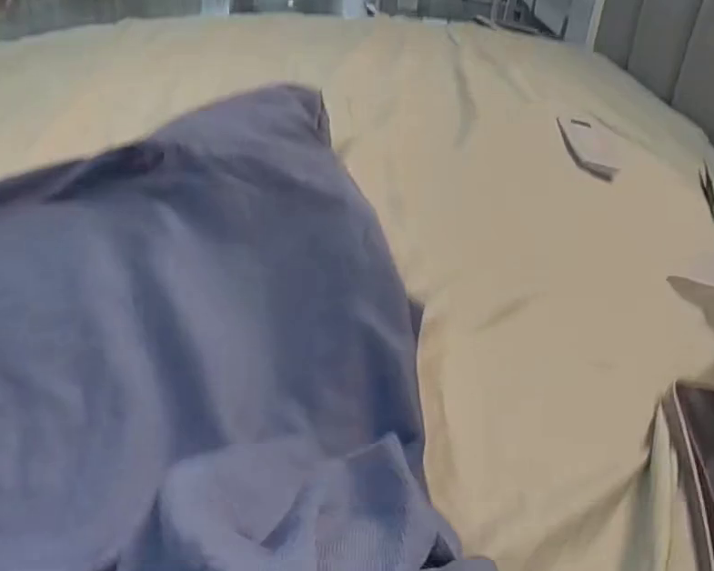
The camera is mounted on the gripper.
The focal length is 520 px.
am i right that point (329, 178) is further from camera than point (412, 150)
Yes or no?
No.
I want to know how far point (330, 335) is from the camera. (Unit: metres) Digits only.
0.274
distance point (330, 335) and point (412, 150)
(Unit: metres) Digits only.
0.266
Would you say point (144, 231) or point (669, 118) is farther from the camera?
point (669, 118)
